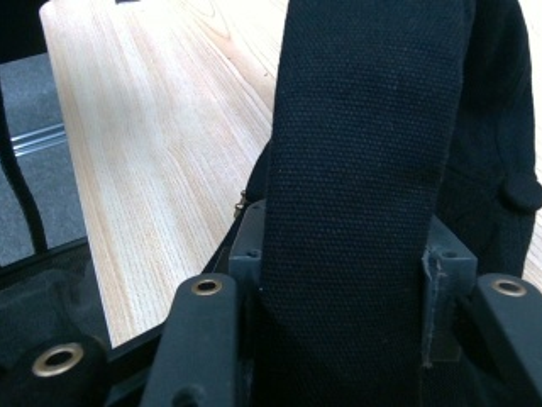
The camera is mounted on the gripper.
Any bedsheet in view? nope
